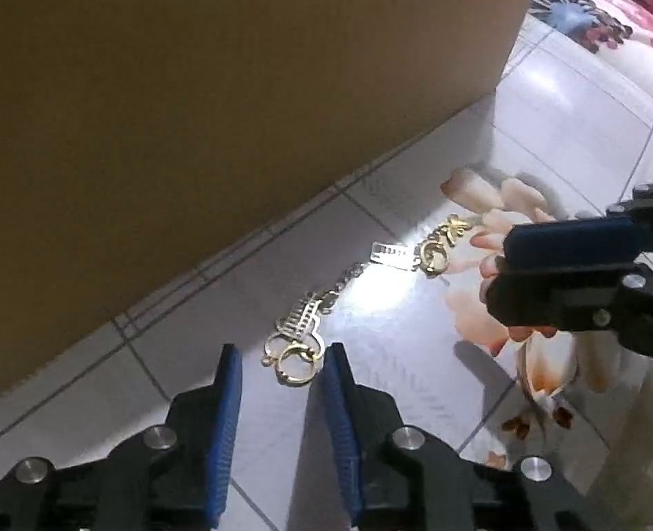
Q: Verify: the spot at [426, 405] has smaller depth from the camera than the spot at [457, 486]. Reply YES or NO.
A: NO.
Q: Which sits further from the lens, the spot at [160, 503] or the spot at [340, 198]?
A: The spot at [340, 198].
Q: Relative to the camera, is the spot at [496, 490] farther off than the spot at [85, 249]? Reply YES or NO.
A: NO.
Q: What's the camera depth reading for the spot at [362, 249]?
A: 6.1 inches.
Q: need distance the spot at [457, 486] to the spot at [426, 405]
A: 2.4 inches.
